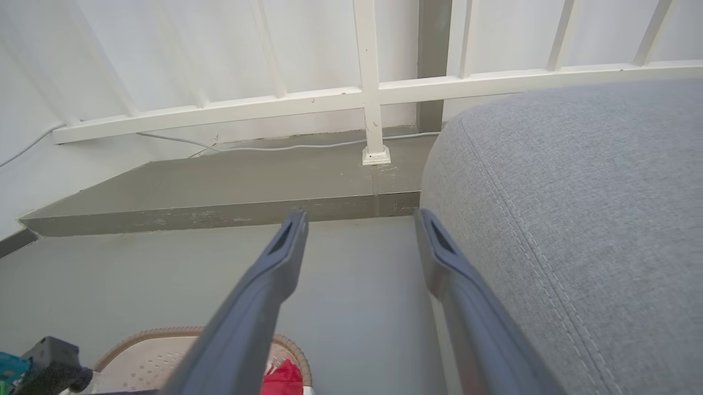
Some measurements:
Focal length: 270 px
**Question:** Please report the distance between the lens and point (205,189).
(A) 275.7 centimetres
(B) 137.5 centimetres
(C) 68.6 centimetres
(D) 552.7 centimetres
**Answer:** (C) 68.6 centimetres

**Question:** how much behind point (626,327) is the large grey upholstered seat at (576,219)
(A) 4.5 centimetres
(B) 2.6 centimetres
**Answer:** (A) 4.5 centimetres

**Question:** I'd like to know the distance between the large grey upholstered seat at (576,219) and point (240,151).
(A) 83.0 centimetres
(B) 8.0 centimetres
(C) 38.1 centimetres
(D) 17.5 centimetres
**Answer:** (A) 83.0 centimetres

